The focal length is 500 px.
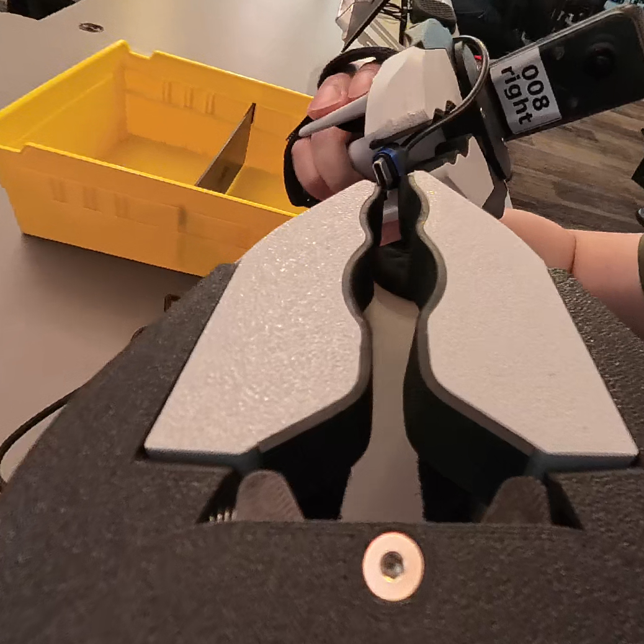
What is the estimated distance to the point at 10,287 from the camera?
41.9 cm

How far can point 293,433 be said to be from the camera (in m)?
0.07

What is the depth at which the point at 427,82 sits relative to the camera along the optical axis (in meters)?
0.16

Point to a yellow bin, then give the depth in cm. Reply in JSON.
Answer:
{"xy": [113, 201], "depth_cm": 40.2}

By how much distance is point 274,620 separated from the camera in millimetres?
54

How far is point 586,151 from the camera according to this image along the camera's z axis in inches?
98.30

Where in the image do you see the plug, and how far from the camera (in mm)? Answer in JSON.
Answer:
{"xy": [385, 160], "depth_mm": 133}

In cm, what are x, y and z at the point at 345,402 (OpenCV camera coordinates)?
(0.4, 1.0, 7.4)

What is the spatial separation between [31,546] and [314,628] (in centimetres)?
3.3

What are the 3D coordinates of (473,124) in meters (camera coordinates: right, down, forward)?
(0.072, -0.093, 0.212)

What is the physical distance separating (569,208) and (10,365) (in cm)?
219.6

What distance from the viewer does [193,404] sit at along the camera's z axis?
76mm

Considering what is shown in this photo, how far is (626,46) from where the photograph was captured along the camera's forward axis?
7.39 inches

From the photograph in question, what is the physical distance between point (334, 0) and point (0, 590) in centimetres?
142.2

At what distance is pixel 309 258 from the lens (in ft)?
0.32

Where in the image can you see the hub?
[396, 259]
